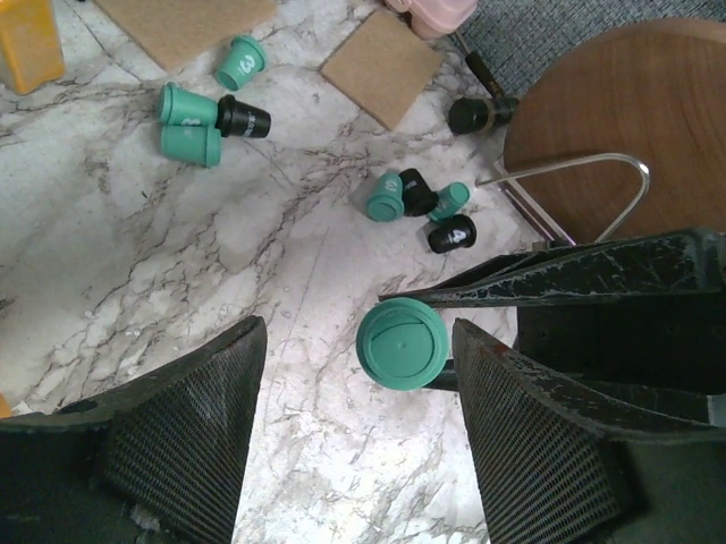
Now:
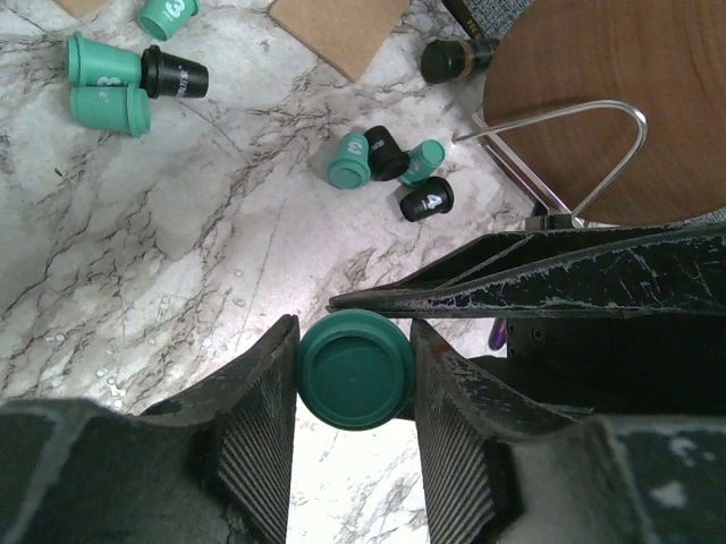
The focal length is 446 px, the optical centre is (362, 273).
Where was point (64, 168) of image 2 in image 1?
[148, 191]
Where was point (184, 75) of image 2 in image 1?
[252, 119]
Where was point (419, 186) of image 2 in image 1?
[445, 222]
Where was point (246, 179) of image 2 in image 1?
[296, 208]
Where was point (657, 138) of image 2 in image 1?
[659, 187]
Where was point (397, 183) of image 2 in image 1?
[426, 219]
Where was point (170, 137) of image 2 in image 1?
[235, 170]
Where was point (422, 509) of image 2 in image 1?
[443, 517]
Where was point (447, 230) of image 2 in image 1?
[469, 263]
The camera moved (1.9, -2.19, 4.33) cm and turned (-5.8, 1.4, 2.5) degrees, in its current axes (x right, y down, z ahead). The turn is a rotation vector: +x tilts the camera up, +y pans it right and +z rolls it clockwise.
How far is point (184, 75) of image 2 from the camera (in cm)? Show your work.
Match in image 1: (252, 119)
Lens distortion: small
Without the rotation = (252, 119) rotated by (5.8, -1.4, -2.5) degrees = (228, 71)
Shift in x = 228 − 184 = 44 px
Pixels from centre = 228 − 362 = -134 px
Depth = (focal length × move right − pixels from centre × move ahead) ÷ shift = (446 × 1.9 − (-134) × 4.33) ÷ 44 = (847.4 − (-580.22)) ÷ 44 = 1427.62 ÷ 44 = 32.4 cm
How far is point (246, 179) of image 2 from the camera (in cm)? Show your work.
Match in image 1: (296, 208)
Lens distortion: small
Without the rotation = (296, 208) rotated by (5.8, -1.4, -2.5) degrees = (280, 164)
Shift in x = 280 − 246 = 34 px
Pixels from centre = 280 − 362 = -82 px
Depth = (focal length × move right − pixels from centre × move ahead) ÷ shift = (446 × 1.9 − (-82) × 4.33) ÷ 34 = (847.4 − (-355.06)) ÷ 34 = 1202.46 ÷ 34 = 35.4 cm
